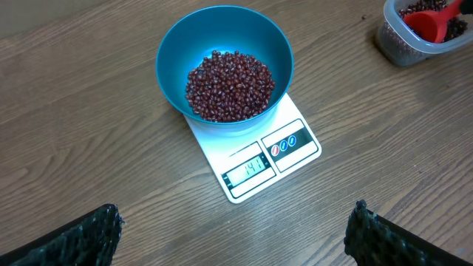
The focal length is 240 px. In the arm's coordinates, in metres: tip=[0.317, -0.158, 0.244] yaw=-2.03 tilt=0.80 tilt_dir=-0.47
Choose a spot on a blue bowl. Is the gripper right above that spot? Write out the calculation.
Blue bowl: pixel (224, 29)
Where the gripper would land: (235, 219)
Gap right in the picture ≈ -0.018 m
Gap up in the picture ≈ 0.257 m
Picture right, in the arm's axes = (cos(yaw), sin(yaw)) = (cos(-2.03), sin(-2.03)) = (-0.443, -0.896)
Picture up, in the arm's axes = (-sin(yaw), cos(yaw)) = (0.896, -0.443)
Move = gap right × picture right + gap up × picture up = -0.018 × (-0.443, -0.896) + 0.257 × (0.896, -0.443) = (0.238, -0.098) m
Goal = tip + move = (0.317, -0.158) + (0.238, -0.098) = (0.555, -0.256) m
Distance to move = √(0.238² + (-0.098)²) = 0.257 m
Lined up (within 0.02 m)? 0.257 ≥ 0.02, so no
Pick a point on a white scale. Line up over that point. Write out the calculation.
White scale: pixel (255, 151)
Where the gripper would land: (235, 219)
Gap right in the picture ≈ 0.028 m
Gap up in the picture ≈ 0.091 m
Picture right, in the arm's axes = (cos(yaw), sin(yaw)) = (cos(-2.03), sin(-2.03)) = (-0.443, -0.896)
Picture up, in the arm's axes = (-sin(yaw), cos(yaw)) = (0.896, -0.443)
Move = gap right × picture right + gap up × picture up = 0.028 × (-0.443, -0.896) + 0.091 × (0.896, -0.443) = (0.069, -0.065) m
Goal = tip + move = (0.317, -0.158) + (0.069, -0.065) = (0.386, -0.223) m
Distance to move = √(0.069² + (-0.065)²) = 0.095 m
Lined up to begin with (within 0.02 m)? 0.095 ≥ 0.02, so no
